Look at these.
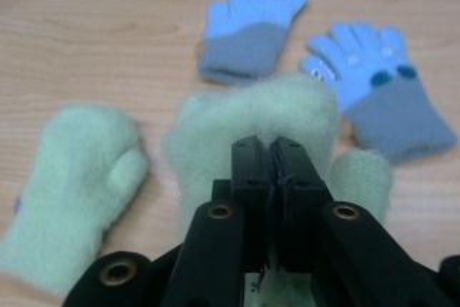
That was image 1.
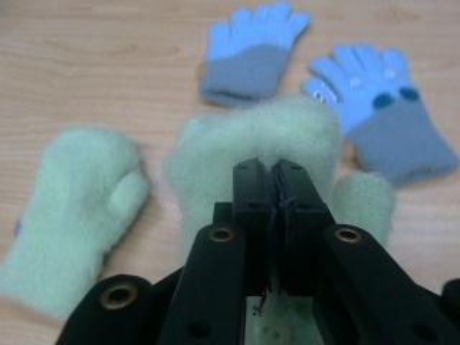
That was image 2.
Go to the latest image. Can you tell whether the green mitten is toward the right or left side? left
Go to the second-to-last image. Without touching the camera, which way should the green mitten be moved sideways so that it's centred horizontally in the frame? right
